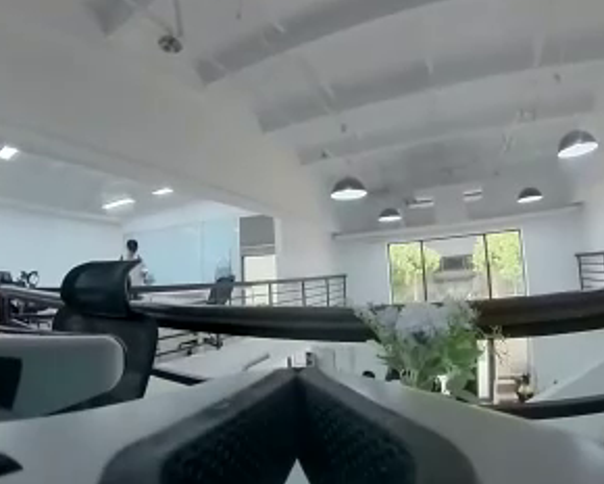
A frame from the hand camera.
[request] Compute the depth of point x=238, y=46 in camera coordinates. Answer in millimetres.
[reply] 3347
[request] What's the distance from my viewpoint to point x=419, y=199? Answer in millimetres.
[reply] 6084
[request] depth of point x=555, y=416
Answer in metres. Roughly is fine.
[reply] 0.49
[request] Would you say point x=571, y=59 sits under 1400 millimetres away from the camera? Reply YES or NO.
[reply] NO
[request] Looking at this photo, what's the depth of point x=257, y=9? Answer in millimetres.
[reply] 2735
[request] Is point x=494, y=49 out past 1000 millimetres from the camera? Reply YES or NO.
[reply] YES
